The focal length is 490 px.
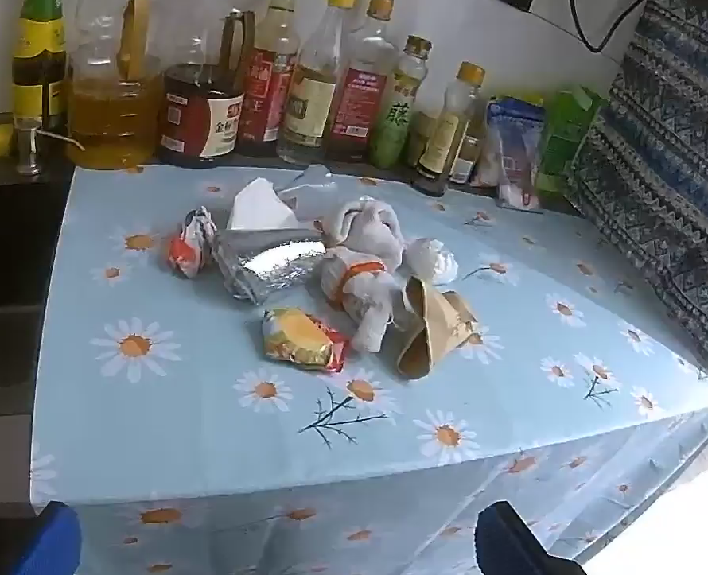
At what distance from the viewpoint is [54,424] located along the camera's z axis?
261 mm

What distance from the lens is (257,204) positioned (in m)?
0.45

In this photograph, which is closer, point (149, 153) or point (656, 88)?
point (149, 153)

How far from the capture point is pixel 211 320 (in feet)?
1.23

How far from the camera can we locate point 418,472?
0.33 meters

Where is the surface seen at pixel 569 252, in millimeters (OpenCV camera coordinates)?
(335, -64, 715)

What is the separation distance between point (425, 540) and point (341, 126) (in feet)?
1.73

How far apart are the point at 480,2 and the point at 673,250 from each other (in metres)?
0.49

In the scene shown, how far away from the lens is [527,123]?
29.44 inches

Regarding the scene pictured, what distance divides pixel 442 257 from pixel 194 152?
31.0 cm

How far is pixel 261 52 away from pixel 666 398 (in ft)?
2.10

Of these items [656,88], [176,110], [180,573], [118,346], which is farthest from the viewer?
[656,88]

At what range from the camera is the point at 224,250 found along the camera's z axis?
0.38 metres

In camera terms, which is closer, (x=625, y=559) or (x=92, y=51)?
(x=92, y=51)

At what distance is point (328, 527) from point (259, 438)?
0.376ft

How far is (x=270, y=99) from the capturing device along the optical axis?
0.58m

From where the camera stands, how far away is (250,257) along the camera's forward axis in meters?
0.37

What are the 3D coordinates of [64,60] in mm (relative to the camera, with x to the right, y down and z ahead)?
(-315, -281, 455)

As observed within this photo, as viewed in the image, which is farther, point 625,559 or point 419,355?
point 625,559

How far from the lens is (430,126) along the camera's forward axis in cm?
68.1

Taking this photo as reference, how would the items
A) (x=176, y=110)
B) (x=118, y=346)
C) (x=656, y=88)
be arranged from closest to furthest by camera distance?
(x=118, y=346) → (x=176, y=110) → (x=656, y=88)

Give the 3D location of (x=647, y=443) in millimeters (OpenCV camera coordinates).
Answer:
(379, 175, 521)

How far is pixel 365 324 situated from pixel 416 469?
4.60 inches
